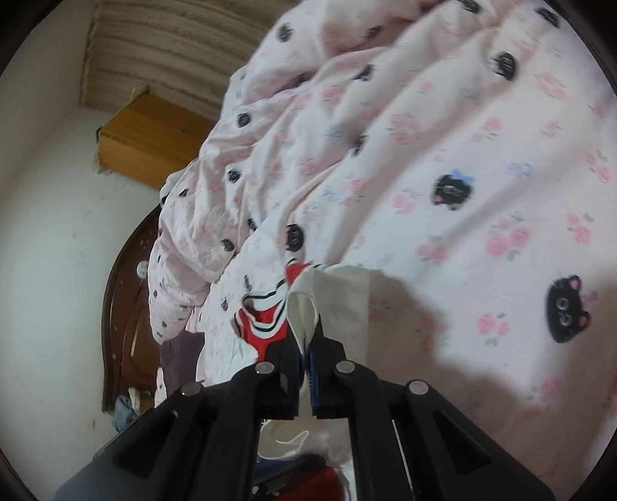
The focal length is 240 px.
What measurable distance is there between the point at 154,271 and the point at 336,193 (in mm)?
859

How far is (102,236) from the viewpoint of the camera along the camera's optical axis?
53.46 inches

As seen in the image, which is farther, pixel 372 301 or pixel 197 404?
pixel 372 301

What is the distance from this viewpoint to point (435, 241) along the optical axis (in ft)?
0.451

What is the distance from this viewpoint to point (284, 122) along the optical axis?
0.251m

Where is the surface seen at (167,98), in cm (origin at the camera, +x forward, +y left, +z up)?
(151.2, 121.6, 145.3)

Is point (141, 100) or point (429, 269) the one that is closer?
point (429, 269)

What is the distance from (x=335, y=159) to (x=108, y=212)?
2.037 metres

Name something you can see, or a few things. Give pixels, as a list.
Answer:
- white sleeve (335, 305)

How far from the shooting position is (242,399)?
6.3cm

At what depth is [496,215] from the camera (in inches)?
4.05

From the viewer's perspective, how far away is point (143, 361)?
4.034 feet

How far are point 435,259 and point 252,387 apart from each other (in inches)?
5.07

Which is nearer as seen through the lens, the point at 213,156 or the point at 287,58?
the point at 287,58

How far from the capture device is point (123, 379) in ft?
3.683

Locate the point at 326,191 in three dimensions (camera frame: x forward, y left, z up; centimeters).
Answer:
(23.3, -2.4, 6.9)

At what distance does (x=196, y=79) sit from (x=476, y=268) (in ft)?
7.147

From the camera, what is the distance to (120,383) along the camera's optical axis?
1.101 m
